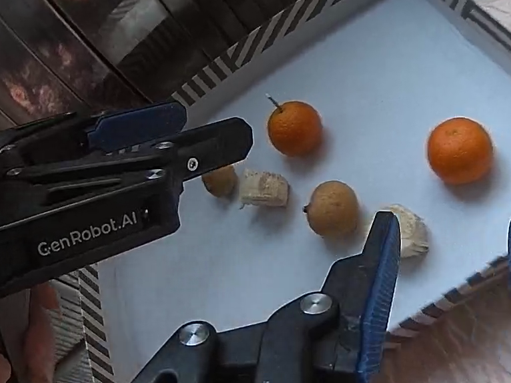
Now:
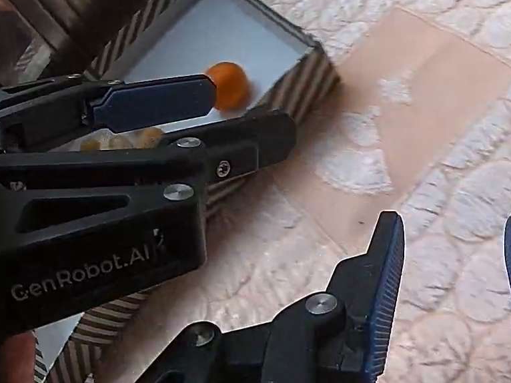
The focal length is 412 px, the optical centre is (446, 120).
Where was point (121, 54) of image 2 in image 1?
[271, 45]
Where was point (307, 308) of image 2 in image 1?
on the gripper
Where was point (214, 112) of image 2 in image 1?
[429, 176]
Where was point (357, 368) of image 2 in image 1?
on the gripper
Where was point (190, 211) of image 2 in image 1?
on the gripper
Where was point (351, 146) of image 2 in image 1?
out of view
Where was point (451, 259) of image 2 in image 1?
out of view
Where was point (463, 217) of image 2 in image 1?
out of view
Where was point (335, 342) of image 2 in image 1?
on the gripper
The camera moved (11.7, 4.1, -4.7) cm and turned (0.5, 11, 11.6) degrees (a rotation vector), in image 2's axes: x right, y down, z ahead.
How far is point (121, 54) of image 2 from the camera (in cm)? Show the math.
In image 1: (271, 45)
Lens distortion: too large to triangulate
Depth ≈ 29.3 cm
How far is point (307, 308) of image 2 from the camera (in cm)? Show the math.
In image 1: it moves with the camera, so can't triangulate
Depth ≈ 7.5 cm
